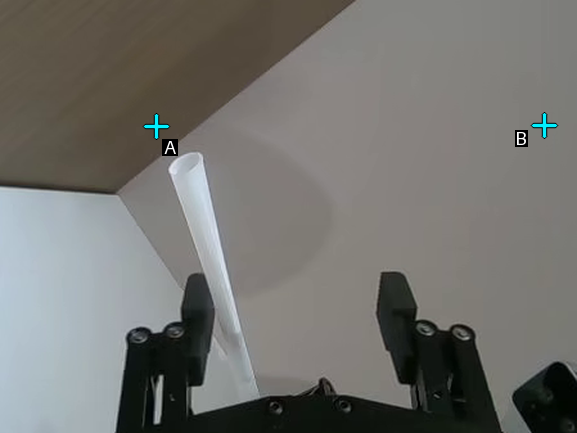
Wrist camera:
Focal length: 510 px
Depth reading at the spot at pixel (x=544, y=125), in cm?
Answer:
about 63.5 cm
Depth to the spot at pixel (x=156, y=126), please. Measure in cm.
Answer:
about 67.3 cm
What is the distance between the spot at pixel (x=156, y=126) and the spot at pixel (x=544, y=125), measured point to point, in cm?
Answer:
about 50.3 cm
